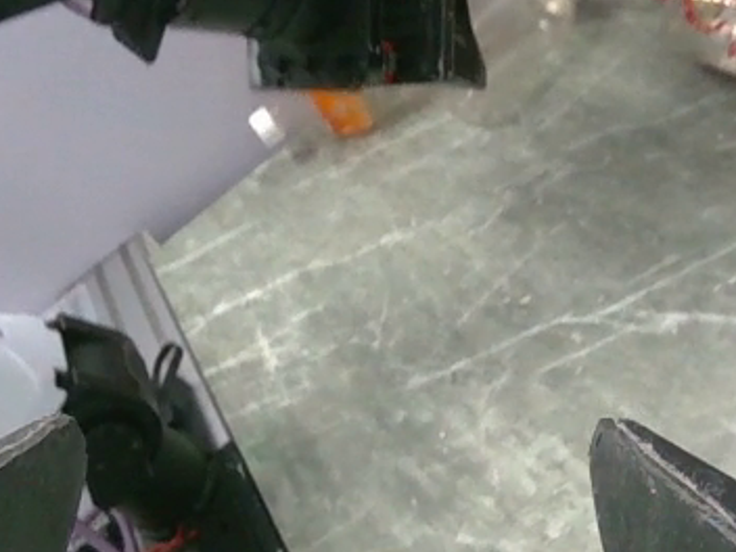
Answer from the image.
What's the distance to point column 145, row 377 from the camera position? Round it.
about 55 cm

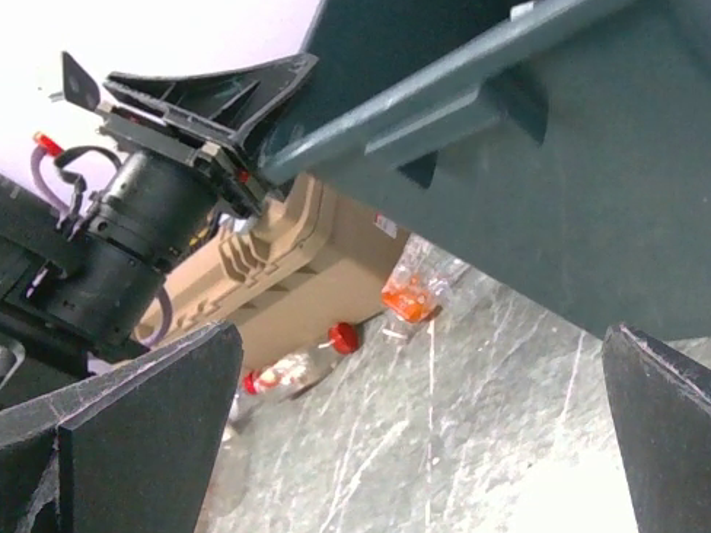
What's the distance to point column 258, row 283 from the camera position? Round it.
about 74 cm

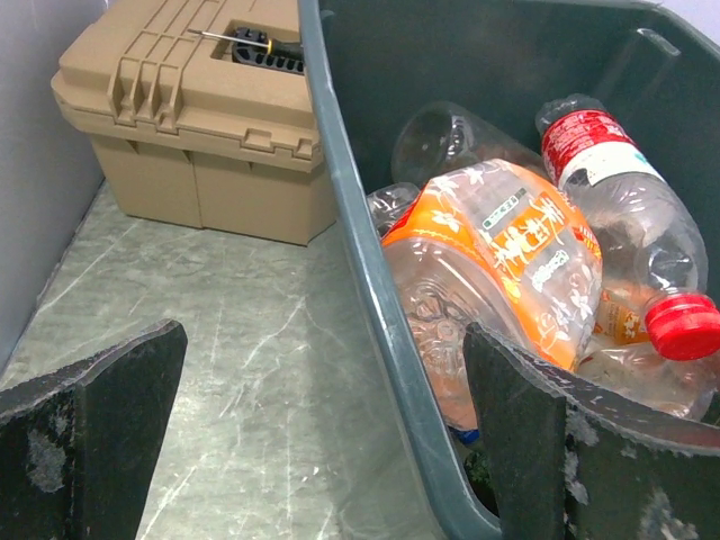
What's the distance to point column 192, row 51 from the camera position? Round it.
about 44 cm

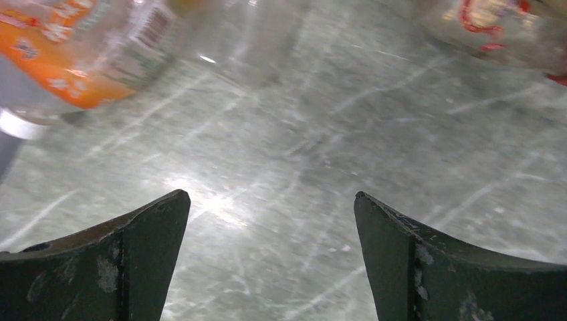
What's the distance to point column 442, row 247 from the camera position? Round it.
about 8 cm

